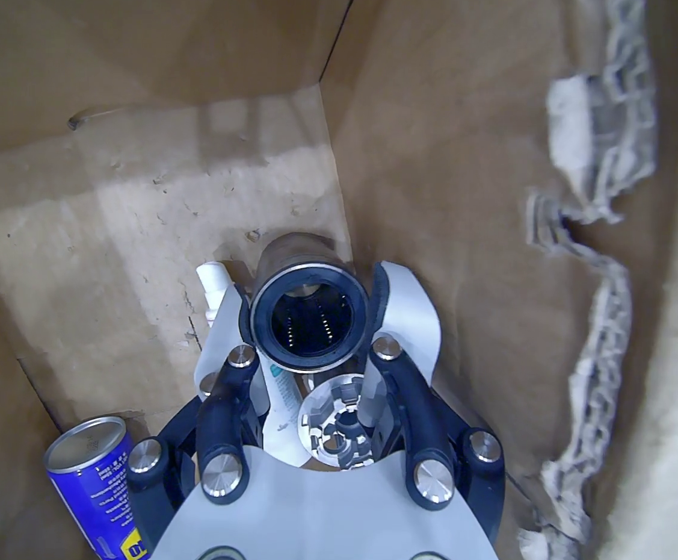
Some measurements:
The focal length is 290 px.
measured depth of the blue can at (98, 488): 152 mm
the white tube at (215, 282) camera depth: 163 mm
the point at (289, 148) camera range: 168 mm
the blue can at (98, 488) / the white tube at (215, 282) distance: 132 mm
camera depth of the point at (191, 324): 181 mm
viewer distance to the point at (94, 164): 150 mm
